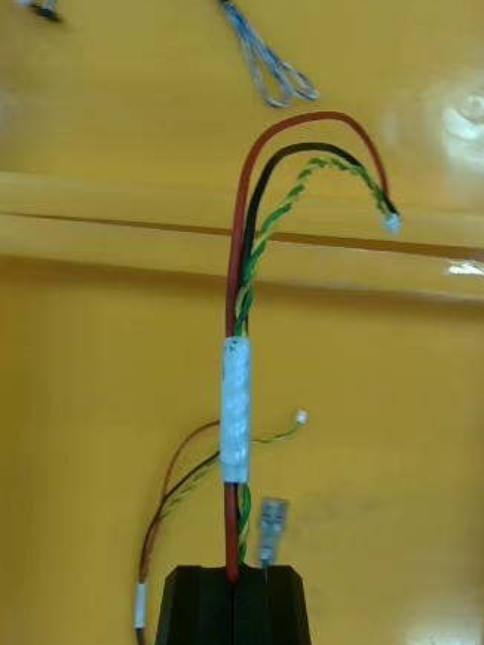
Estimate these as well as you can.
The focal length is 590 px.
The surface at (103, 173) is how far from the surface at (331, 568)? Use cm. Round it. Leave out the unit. 23
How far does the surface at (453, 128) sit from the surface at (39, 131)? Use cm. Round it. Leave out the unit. 20
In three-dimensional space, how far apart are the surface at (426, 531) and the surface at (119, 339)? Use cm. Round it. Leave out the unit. 19
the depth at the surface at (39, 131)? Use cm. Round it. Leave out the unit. 27
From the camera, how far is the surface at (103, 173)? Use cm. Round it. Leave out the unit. 28
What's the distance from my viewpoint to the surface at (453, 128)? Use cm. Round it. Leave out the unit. 29
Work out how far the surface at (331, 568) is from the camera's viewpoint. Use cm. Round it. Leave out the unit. 31
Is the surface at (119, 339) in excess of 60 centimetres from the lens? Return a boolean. False
